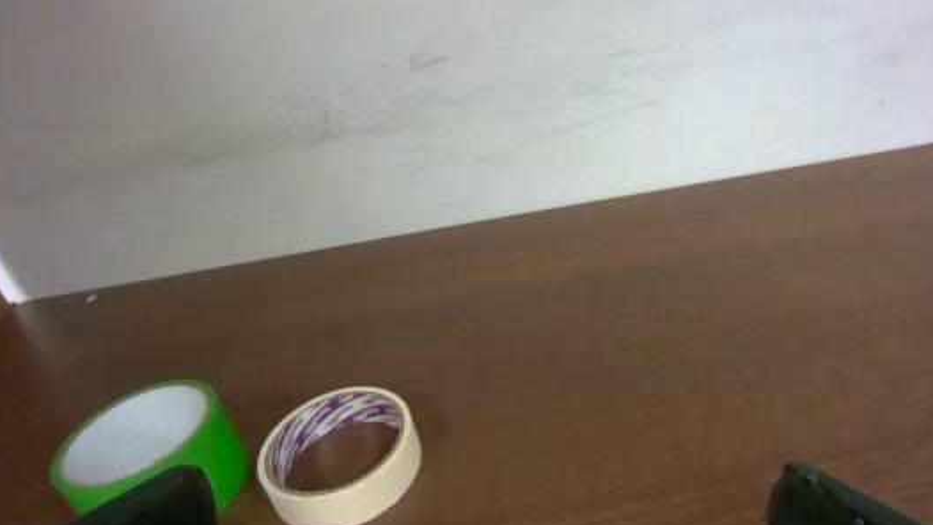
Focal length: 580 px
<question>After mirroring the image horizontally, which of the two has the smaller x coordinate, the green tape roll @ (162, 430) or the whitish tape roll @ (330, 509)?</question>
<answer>the whitish tape roll</answer>
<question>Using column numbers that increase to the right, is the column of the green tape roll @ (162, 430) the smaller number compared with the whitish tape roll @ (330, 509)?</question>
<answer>yes</answer>
